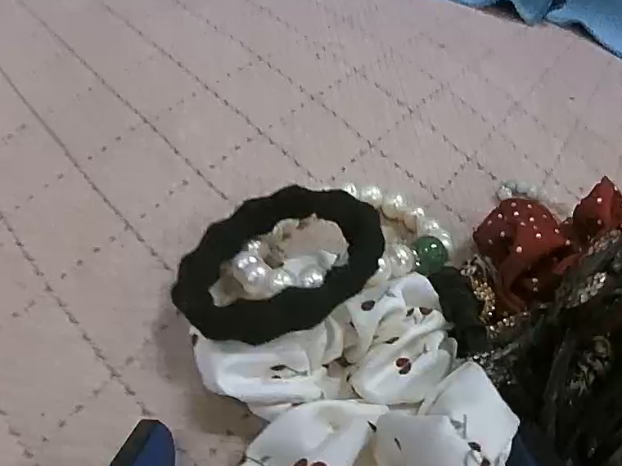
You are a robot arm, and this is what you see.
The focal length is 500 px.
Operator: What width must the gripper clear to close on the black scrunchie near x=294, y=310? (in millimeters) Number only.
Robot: 55
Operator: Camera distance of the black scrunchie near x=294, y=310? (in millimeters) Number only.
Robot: 117
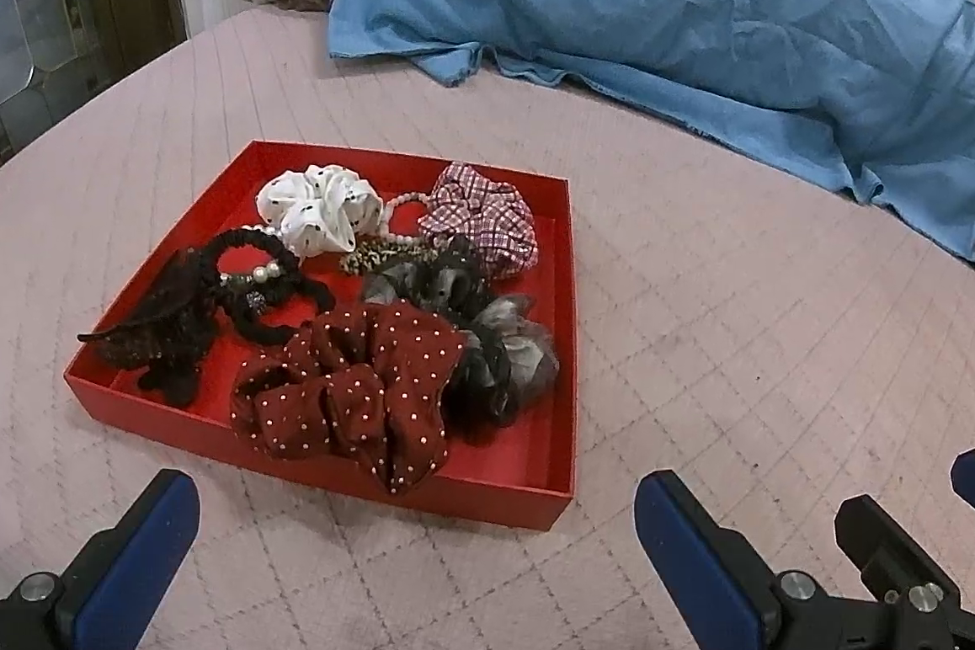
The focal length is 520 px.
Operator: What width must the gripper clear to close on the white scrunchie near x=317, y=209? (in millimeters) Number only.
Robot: 59
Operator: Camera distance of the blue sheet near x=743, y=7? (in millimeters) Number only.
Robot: 419
